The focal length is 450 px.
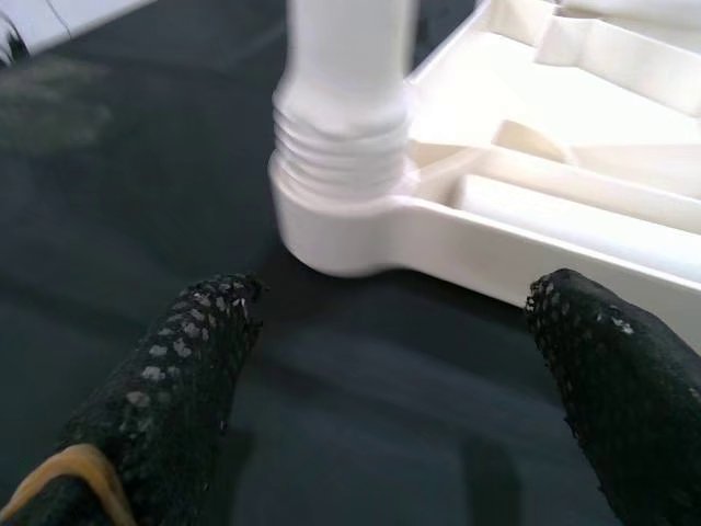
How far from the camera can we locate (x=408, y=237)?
0.15 m

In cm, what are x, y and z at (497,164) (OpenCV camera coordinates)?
(5.7, -3.8, 17.2)

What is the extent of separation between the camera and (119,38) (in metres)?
0.33

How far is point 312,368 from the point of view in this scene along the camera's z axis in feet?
0.47

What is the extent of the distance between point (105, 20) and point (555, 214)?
38.4 centimetres

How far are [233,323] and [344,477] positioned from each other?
6.3 cm

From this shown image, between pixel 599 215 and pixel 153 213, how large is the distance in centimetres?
17.8

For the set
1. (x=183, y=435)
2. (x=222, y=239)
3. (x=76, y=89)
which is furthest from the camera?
(x=76, y=89)

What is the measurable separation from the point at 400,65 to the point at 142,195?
0.446ft

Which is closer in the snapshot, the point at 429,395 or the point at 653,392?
the point at 653,392

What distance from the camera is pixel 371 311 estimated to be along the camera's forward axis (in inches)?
6.16

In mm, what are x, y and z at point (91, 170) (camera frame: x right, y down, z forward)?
(-129, -45, 214)

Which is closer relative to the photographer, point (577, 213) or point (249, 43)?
point (577, 213)

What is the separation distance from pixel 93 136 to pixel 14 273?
0.323ft

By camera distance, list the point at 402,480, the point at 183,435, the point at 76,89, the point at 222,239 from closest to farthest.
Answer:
1. the point at 183,435
2. the point at 402,480
3. the point at 222,239
4. the point at 76,89

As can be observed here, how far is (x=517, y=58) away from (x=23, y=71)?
1.065ft

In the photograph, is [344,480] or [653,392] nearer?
[653,392]

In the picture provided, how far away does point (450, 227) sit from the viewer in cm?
14.3

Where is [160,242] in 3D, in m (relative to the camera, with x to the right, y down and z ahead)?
(-0.080, -0.008, 0.180)

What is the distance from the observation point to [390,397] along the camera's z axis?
0.14 m

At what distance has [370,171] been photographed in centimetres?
13.9

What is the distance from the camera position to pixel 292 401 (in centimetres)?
13.5

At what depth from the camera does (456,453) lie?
124 mm
